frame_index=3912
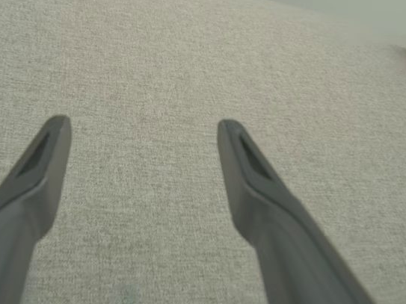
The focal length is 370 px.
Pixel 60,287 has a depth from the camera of 14.8 centimeters.
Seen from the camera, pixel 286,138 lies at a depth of 25.7 centimeters.
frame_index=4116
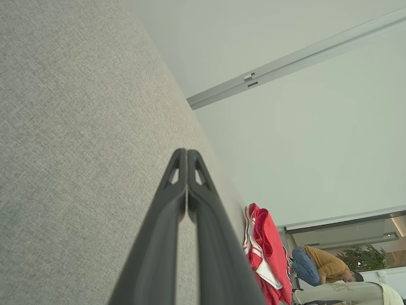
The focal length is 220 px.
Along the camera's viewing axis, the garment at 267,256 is 46.7 centimeters out.
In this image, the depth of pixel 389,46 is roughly 66.2 centimeters.
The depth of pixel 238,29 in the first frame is 33.9 centimeters.
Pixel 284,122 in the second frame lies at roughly 85.3 centimeters from the camera.
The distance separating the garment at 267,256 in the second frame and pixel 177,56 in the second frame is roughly 59.0 centimeters.
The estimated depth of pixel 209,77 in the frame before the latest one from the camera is 26.7 centimeters.
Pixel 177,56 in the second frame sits 67.6 centimeters from the camera.
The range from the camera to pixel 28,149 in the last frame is 12.4 centimeters.
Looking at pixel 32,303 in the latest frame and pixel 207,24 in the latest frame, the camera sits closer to pixel 32,303 in the latest frame.
